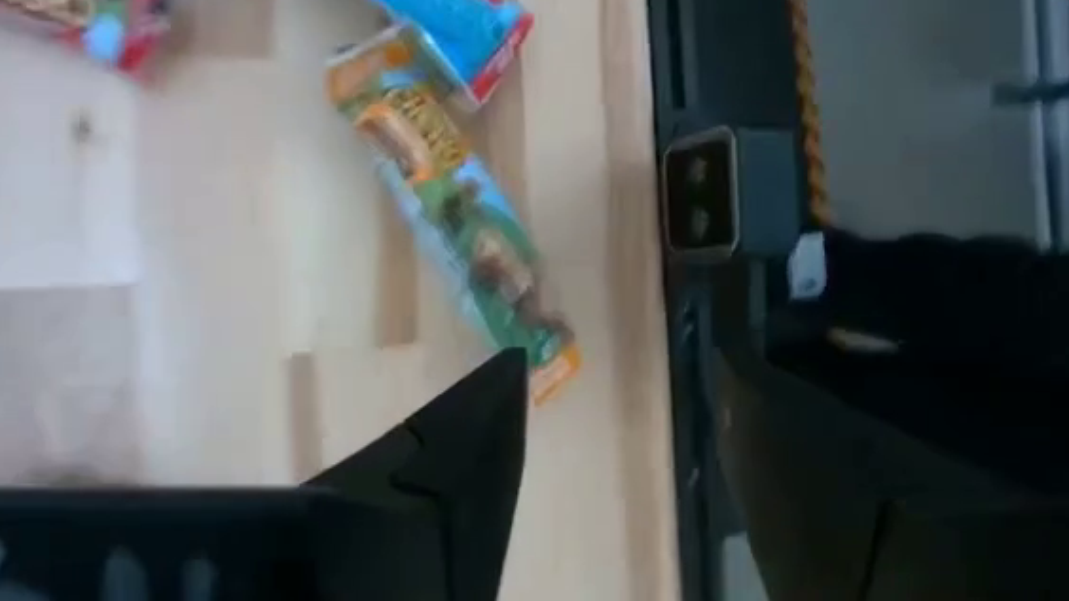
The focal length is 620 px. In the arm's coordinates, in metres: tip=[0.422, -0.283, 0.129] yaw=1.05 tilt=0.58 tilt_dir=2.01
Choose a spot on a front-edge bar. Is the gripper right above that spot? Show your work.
Front-edge bar: pixel (455, 207)
Where the gripper would land: (482, 359)
Gap right in the picture: about -0.015 m
Gap up in the picture: about 0.050 m
Picture right, in the arm's axes = (cos(yaw), sin(yaw)) = (cos(1.05), sin(1.05)) = (0.498, 0.867)
Picture up, in the arm's axes = (-sin(yaw), cos(yaw)) = (-0.867, 0.498)
Move = gap right * picture right + gap up * picture up = -0.015 * (0.498, 0.867) + 0.050 * (-0.867, 0.498) = (-0.051, 0.012) m
New position = tip + move = (0.422, -0.283) + (-0.051, 0.012) = (0.371, -0.271) m
Distance to move = sqrt((-0.051)^2 + 0.012^2) = 0.052 m
Lined up (within 0.02 m)? 0.052 >= 0.02, so no
